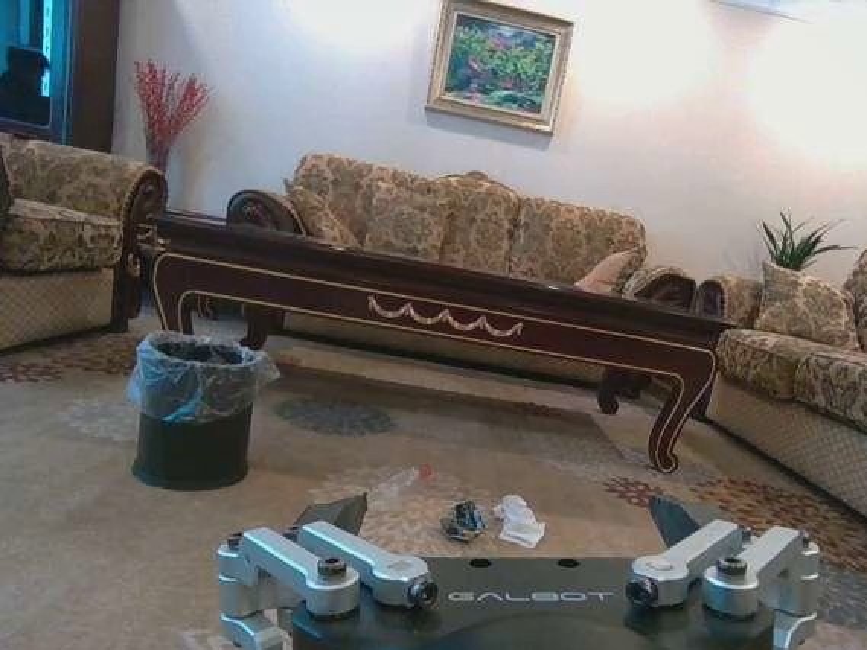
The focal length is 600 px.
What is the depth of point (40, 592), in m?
0.825
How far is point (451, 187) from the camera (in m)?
3.463
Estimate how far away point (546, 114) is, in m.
3.659
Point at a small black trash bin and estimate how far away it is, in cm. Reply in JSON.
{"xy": [194, 387], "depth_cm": 114.8}
